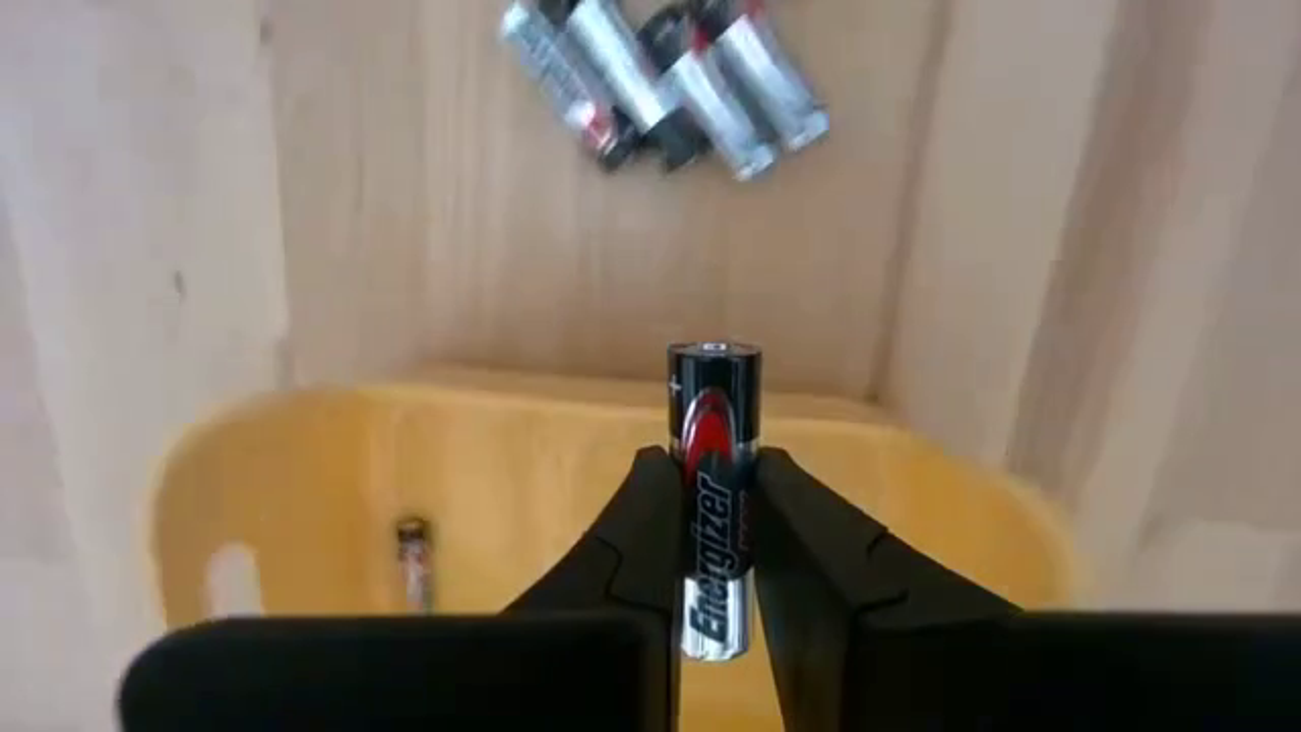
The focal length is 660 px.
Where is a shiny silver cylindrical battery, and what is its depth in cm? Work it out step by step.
Position in the image: (757, 62)
Opposite edges: (737, 80), (784, 52)
Size in the image = sqrt((784 - 737)^2 + (80 - 52)^2) = 55 px
Physical size ≈ 1.5 cm
Depth = focal length * physical size / size in the image = 660 * 1.5 / 55 = 18.0 cm
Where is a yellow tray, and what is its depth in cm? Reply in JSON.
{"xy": [490, 450], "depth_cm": 22.1}
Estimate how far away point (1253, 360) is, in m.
0.20
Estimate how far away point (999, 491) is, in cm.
21.3
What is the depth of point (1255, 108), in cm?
17.7
